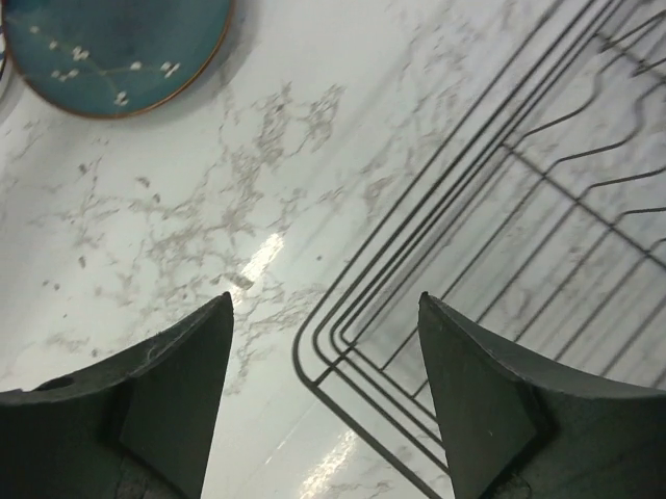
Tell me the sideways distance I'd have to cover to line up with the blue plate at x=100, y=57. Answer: left: 21cm
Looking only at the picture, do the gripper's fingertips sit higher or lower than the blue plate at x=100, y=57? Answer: lower
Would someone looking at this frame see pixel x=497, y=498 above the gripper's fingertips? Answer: no
